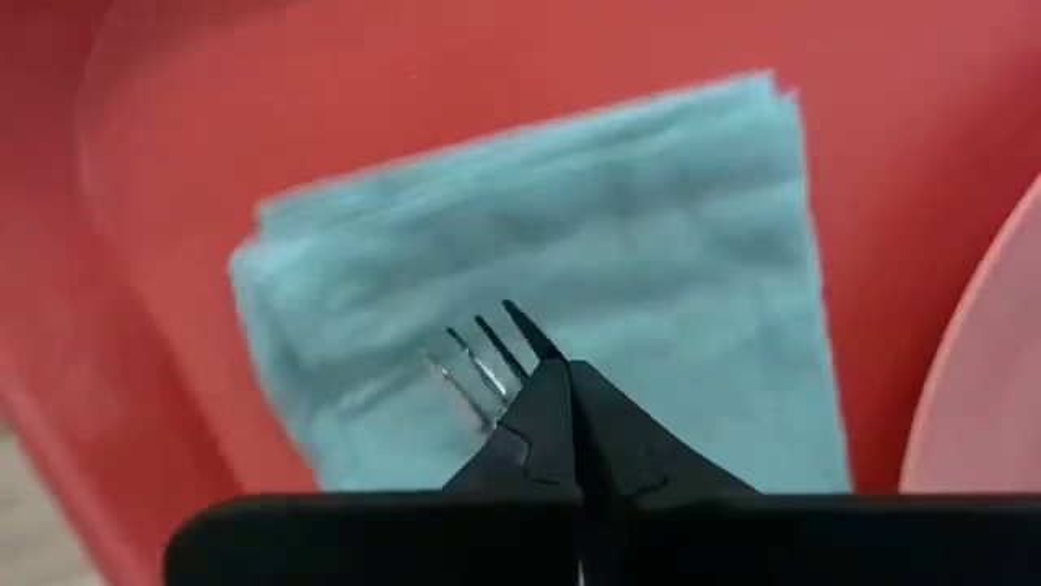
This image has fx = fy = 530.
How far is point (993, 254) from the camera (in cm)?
10.8
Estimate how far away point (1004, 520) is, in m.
0.035
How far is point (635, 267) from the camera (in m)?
0.114
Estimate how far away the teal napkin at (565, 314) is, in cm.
11.7
